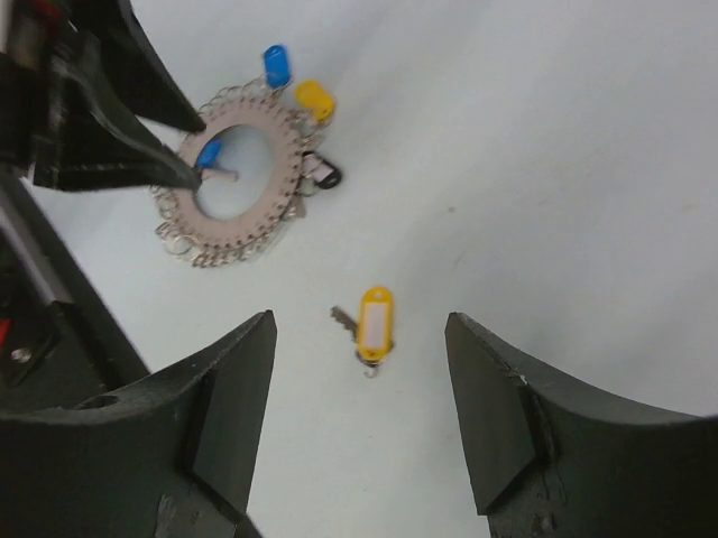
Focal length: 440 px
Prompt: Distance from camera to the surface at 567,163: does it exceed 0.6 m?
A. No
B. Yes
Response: A

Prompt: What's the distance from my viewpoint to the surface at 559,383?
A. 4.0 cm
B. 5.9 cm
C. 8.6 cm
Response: C

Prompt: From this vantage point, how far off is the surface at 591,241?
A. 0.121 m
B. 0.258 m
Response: B

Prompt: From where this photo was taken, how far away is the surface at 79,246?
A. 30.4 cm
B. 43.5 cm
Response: B

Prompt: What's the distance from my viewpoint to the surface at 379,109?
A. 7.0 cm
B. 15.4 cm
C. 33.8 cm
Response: C

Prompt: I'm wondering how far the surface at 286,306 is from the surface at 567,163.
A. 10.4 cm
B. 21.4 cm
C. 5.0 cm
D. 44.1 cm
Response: B

